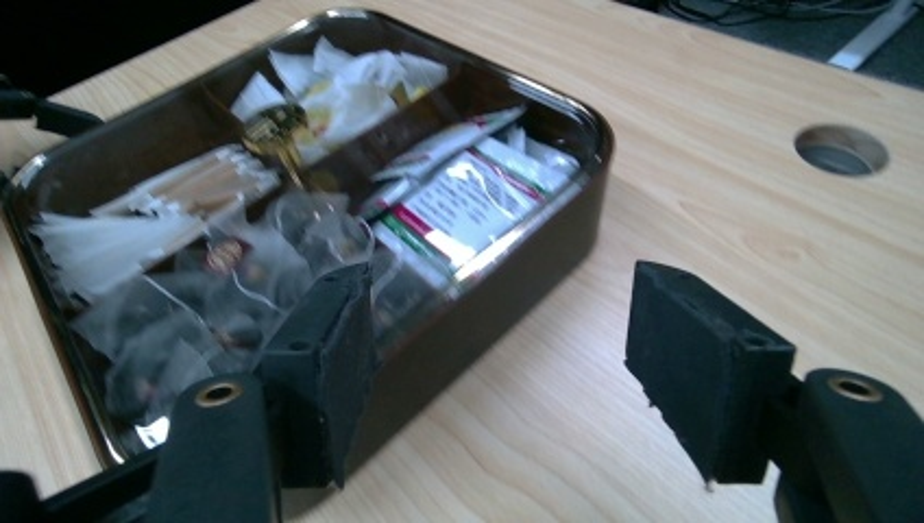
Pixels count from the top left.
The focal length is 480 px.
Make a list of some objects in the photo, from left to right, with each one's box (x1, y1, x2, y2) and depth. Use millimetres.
brown plastic tray: [4, 9, 615, 469]; 283 mm
tea bag: [72, 275, 222, 425]; 191 mm
tea bag: [177, 214, 314, 346]; 203 mm
white condiment packet: [231, 72, 285, 122]; 317 mm
gold spoon: [242, 105, 307, 190]; 225 mm
tea bag: [262, 192, 375, 279]; 219 mm
white condiment packet: [270, 50, 325, 98]; 327 mm
white condiment packet: [314, 37, 353, 76]; 337 mm
white condiment packet: [331, 50, 405, 92]; 307 mm
tea bag: [370, 242, 449, 360]; 195 mm
white condiment packet: [397, 52, 449, 98]; 312 mm

